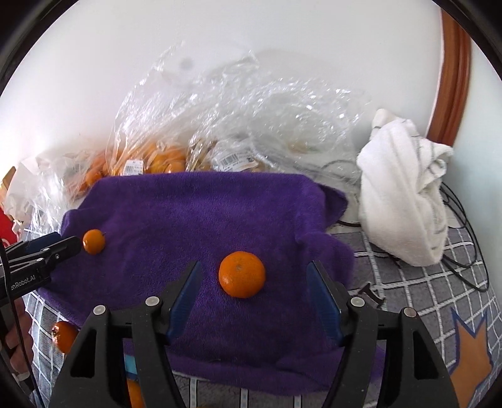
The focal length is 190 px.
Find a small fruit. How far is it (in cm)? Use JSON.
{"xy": [93, 241], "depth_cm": 17.6}
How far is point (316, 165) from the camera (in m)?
0.27
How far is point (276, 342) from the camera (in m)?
0.13
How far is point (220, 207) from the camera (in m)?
0.23
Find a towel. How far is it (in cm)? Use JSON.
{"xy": [204, 213], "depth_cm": 22.7}
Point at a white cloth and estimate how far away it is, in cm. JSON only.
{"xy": [405, 195], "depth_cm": 14.9}
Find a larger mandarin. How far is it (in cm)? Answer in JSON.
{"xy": [242, 274], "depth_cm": 14.8}
